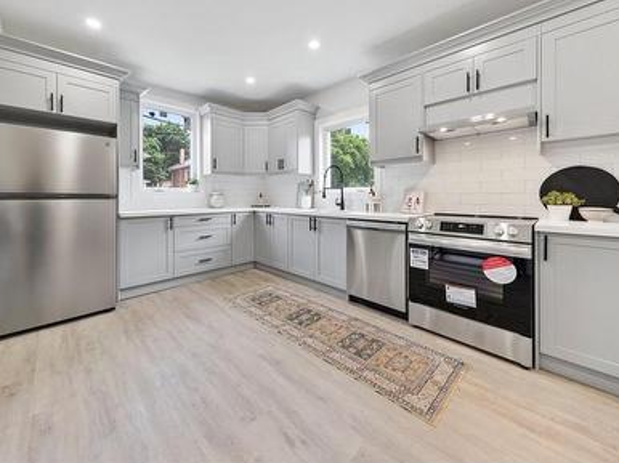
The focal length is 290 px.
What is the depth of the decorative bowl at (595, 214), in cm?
189.9
